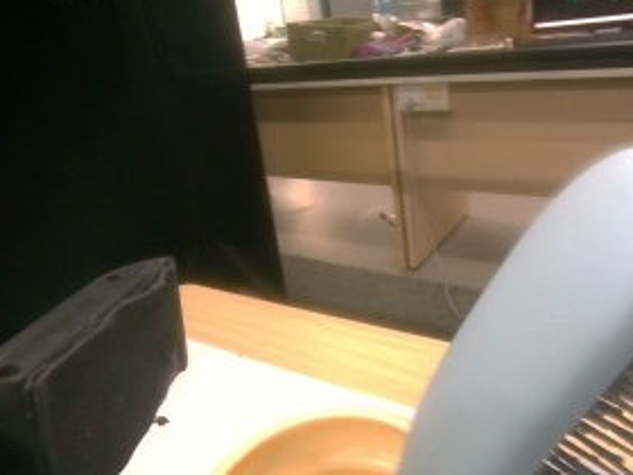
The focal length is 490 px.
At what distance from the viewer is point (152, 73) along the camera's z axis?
4.246 feet

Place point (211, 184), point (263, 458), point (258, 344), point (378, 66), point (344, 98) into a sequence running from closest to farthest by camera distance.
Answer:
1. point (263, 458)
2. point (258, 344)
3. point (378, 66)
4. point (211, 184)
5. point (344, 98)

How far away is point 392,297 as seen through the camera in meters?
1.776

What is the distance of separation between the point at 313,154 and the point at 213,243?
54.8 cm

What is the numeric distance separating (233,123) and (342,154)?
1.717 ft

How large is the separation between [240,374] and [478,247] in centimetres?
173.2

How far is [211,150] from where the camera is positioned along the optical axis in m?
1.406

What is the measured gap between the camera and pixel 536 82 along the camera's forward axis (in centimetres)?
135.4

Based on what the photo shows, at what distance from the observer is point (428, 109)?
5.038 ft

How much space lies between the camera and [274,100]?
1.821 metres

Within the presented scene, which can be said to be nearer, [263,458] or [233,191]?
[263,458]

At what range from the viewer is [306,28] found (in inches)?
69.36

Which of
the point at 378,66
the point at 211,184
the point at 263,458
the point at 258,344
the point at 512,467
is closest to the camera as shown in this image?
the point at 512,467

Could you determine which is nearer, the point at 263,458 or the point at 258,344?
the point at 263,458

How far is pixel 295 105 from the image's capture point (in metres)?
1.784

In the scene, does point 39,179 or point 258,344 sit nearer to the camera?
point 258,344

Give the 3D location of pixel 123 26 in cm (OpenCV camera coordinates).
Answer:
(-46.8, -51.9, 126.8)

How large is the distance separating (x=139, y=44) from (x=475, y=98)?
94.4 cm

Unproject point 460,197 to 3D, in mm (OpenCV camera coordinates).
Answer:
(640, -177, 2130)

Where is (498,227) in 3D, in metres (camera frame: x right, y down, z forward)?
(0.806, -0.046, 2.097)

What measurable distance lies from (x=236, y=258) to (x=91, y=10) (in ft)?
2.414

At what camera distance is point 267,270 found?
1551mm
